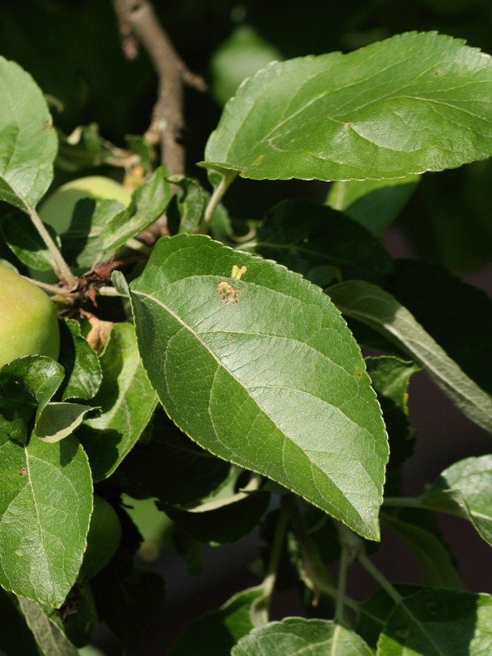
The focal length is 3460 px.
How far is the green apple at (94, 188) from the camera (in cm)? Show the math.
Opposite edges: (42, 220), (124, 185)
Physical size ≈ 2.3 cm
Size in pixels = √((124 − 42)² + (220 − 185)²) = 89 px
Distance from the camera = focal length × physical size ÷ size in pixels = 3460 × 2.3 ÷ 89 = 89.4 cm
